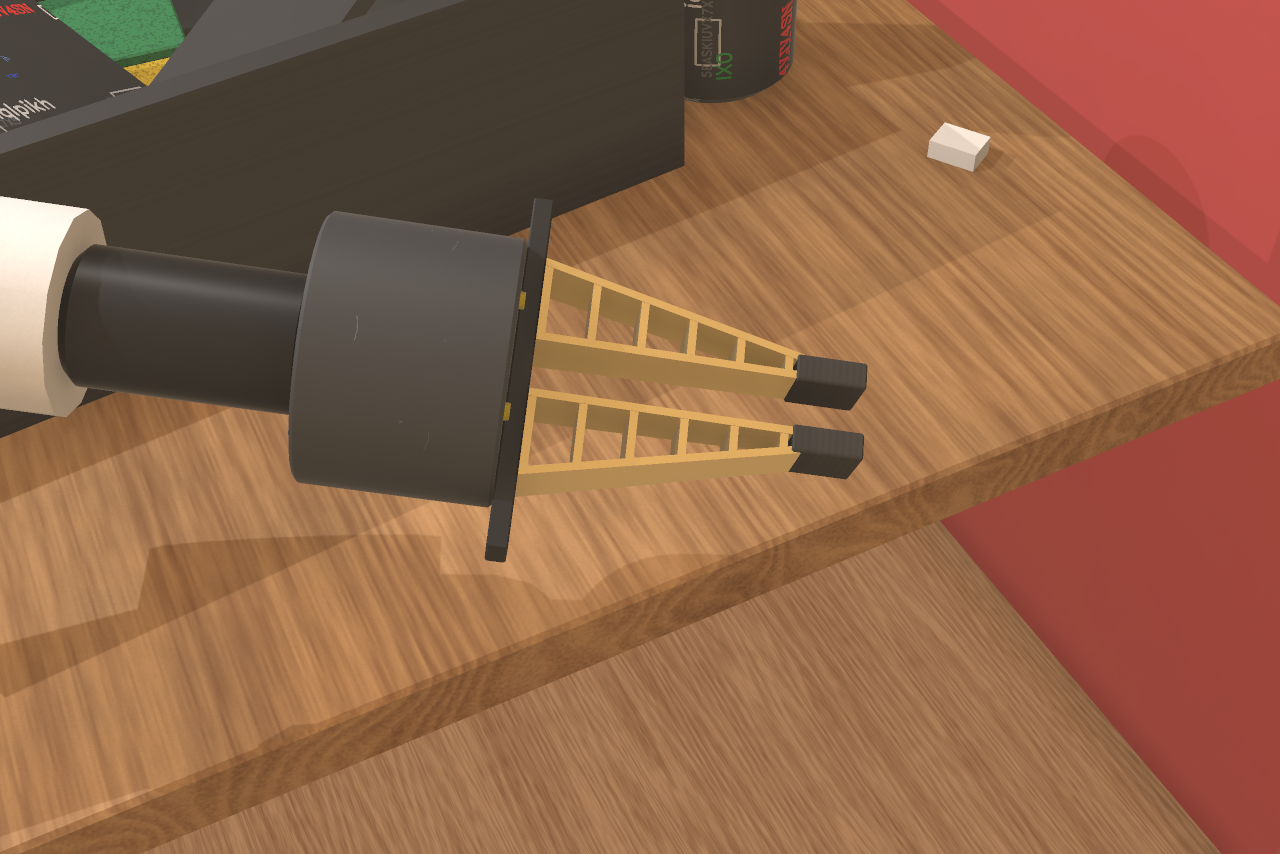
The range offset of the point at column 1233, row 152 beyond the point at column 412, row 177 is ten inches.
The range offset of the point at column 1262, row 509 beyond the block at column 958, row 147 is eleven inches.
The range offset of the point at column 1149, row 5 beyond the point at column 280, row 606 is fifteen inches.
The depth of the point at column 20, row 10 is twenty-seven inches.
